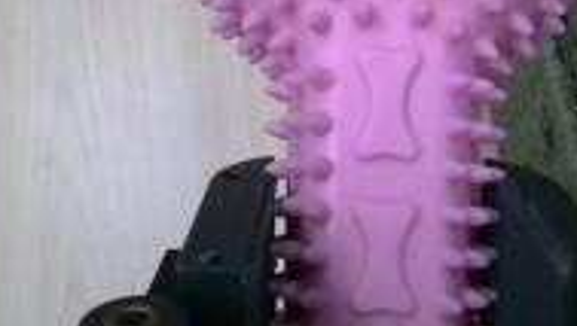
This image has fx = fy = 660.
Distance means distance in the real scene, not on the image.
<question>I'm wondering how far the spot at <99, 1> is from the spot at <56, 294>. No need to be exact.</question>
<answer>0.13 m.</answer>
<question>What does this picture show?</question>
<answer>It shows a close-up of a pink, spiky toy with raised bone shapes, positioned between black gripper jaws over a pale wood-grained surface.</answer>
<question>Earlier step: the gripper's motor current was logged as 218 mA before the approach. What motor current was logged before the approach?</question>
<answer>218 mA</answer>
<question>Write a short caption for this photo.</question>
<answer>A pink spiky toy sits between the black jaws of a gripper.</answer>
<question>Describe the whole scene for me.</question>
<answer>A pink toy covered in soft-looking spikes, with raised bone shapes on its surface, lies between two black gripper jaws. Behind it is a pale, wood-grained surface, with a dark greenish area along the right side.</answer>
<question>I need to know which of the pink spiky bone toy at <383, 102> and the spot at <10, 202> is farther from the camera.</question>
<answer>The spot at <10, 202>.</answer>
